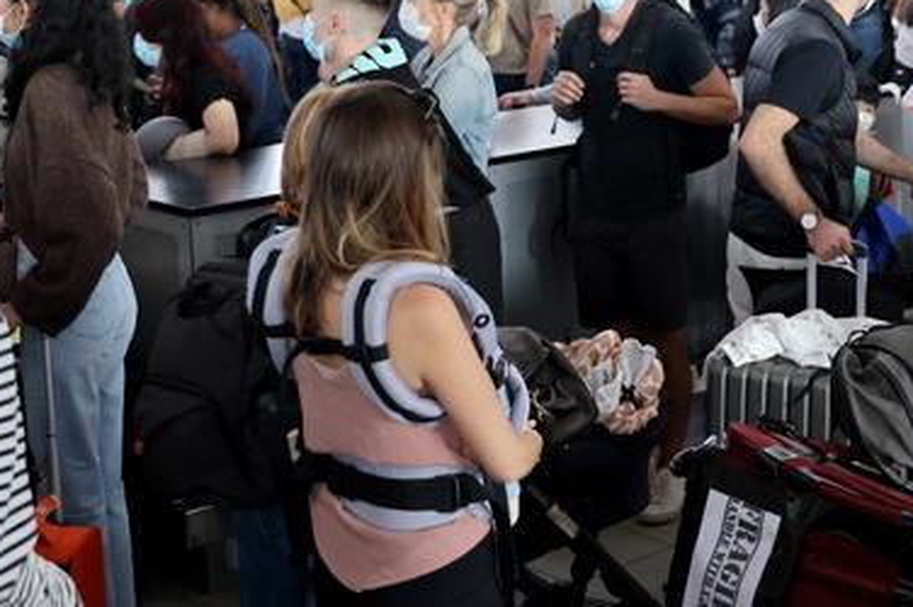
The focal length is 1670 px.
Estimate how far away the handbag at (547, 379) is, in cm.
315.0
